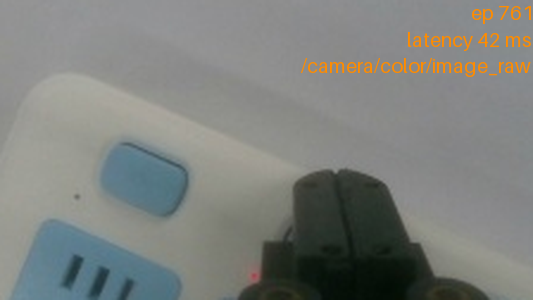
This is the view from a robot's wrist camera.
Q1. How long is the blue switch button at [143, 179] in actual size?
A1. about 0.019 m

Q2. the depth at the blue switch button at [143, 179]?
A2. about 0.111 m

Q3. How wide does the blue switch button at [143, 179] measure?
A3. about 0.012 m

